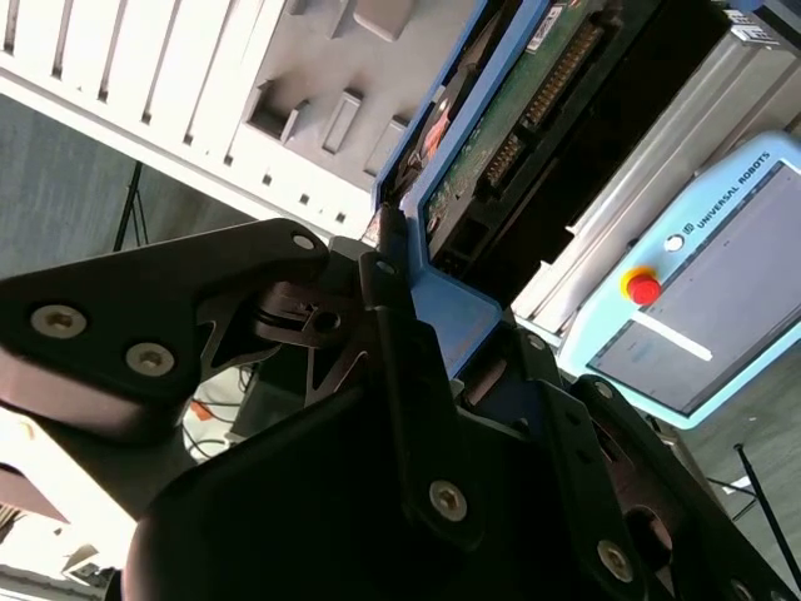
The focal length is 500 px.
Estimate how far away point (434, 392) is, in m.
0.086
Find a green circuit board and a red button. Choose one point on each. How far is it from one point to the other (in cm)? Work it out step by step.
Green circuit board: at (566, 36), depth ≈ 11.3 cm
Red button: at (643, 288), depth ≈ 46.6 cm
Offset in the image plane ≈ 20.0 cm
Depth offset = 46.6 - 11.3 = 35.3 cm
Distance = √(offset in the image plane² + depth offset²) = √(20.0² + 35.3²) = 40.6 cm
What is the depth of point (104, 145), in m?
1.279
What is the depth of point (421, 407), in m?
0.081
